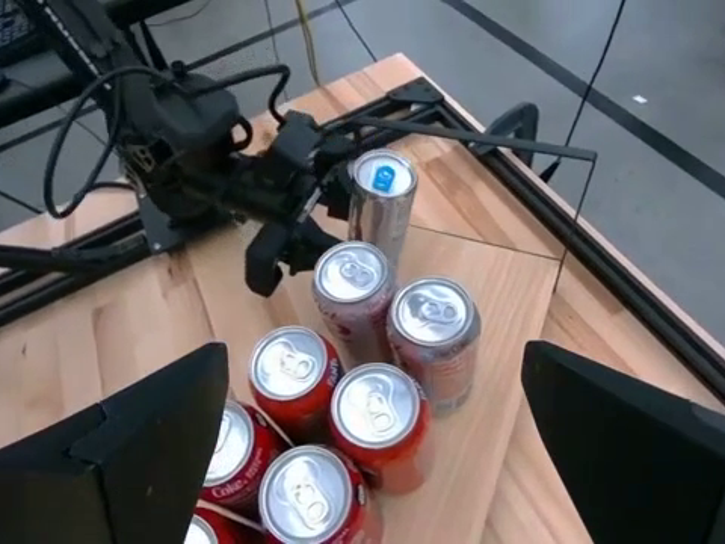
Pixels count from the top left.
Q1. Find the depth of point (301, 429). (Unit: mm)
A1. 330

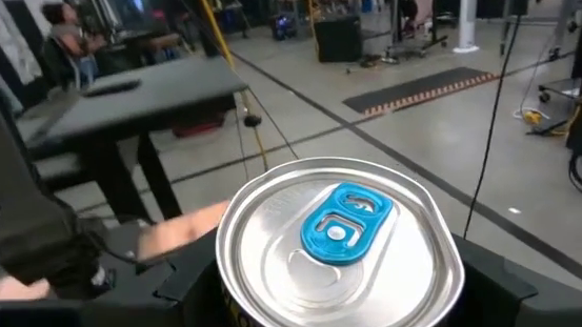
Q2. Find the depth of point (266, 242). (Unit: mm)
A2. 96

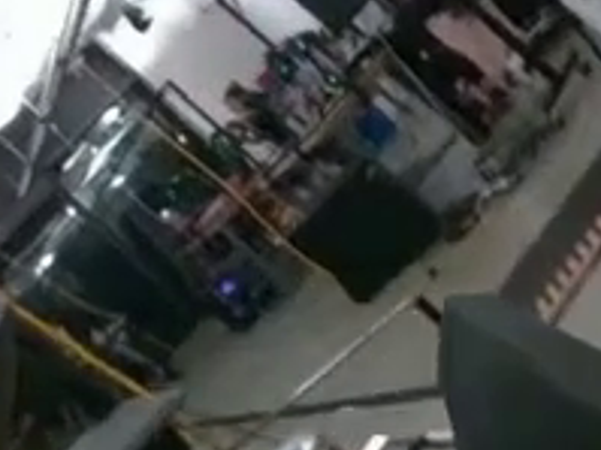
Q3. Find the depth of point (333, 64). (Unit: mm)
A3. 4981

